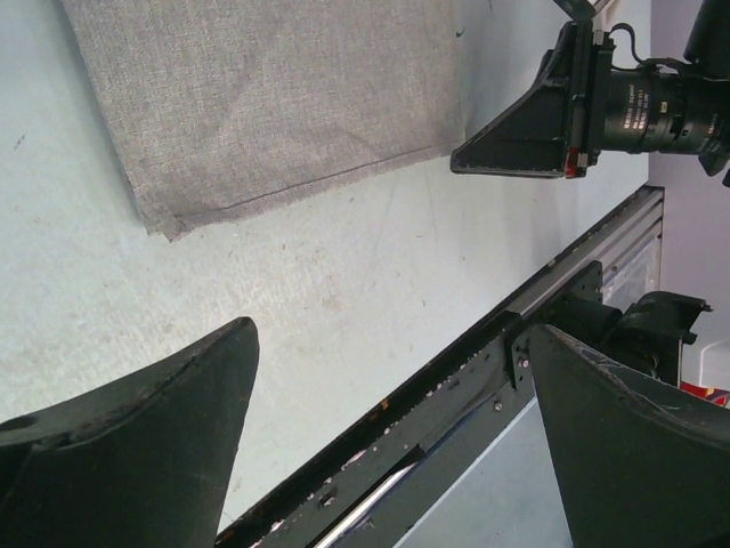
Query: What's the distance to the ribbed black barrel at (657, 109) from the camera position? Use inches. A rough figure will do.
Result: 12in
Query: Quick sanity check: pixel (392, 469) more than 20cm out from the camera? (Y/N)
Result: Y
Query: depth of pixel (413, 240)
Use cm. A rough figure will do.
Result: 39cm
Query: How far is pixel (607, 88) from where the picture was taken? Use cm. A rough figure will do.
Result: 31cm
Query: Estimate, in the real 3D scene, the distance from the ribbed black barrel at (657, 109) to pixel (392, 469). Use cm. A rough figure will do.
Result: 35cm
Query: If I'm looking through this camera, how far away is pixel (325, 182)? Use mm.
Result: 327mm
